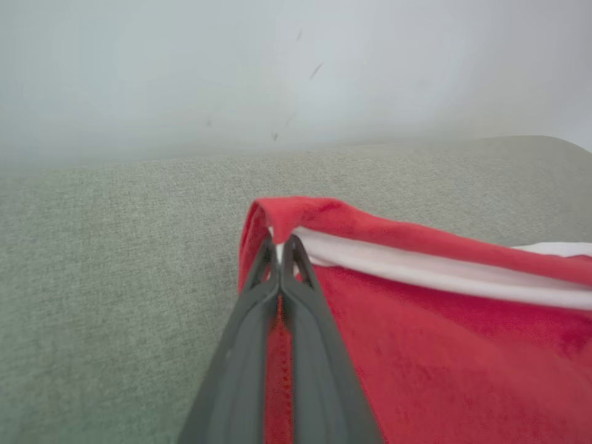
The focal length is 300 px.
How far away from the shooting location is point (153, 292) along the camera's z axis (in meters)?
0.124

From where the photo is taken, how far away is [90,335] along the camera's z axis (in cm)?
10.6

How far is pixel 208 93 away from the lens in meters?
0.299

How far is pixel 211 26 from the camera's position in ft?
0.825

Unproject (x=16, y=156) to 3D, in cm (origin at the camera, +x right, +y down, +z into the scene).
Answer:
(-26.6, -6.2, 26.0)

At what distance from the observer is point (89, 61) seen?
9.06 inches

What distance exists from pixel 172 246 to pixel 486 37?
1.583 ft

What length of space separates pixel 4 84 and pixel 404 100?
0.448 m

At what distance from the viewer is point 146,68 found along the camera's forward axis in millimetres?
255

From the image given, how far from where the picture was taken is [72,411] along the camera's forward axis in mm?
90

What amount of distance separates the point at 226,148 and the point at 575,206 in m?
0.377

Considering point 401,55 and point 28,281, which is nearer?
point 28,281

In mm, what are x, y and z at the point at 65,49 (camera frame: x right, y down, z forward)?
(-183, -137, 216)

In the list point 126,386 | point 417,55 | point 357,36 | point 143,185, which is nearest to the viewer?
point 126,386

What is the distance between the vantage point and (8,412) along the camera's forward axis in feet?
0.277

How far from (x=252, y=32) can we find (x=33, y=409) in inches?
11.94

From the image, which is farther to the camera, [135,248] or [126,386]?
[135,248]

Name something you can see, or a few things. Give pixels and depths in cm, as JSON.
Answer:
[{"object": "wall", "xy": [127, 74], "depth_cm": 25.1}]
